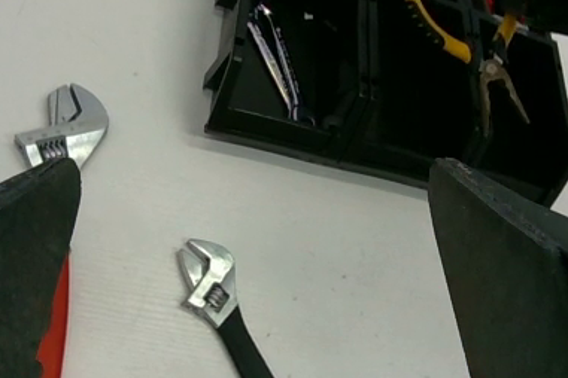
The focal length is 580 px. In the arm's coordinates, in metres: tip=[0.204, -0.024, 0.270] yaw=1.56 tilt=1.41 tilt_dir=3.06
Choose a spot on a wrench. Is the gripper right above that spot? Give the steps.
Wrench: pixel (206, 265)
Where the gripper would land: (89, 329)
Error right in the image ≈ 0.076 m
Error up in the image ≈ 0.050 m
Image right, in the arm's axes = (cos(yaw), sin(yaw)) = (cos(1.56), sin(1.56)) = (0.011, 1.000)
Image up, in the arm's axes = (-sin(yaw), cos(yaw)) = (-1.000, 0.011)
Move = error right × image right + error up × image up = 0.076 × (0.011, 1.000) + 0.050 × (-1.000, 0.011) = (-0.049, 0.077) m
New position = tip + move = (0.204, -0.024) + (-0.049, 0.077) = (0.155, 0.053) m
Length of the move = √((-0.049)² + 0.077²) = 0.091 m
Lined up (within 0.02 m)? 0.091 ≥ 0.02, so no
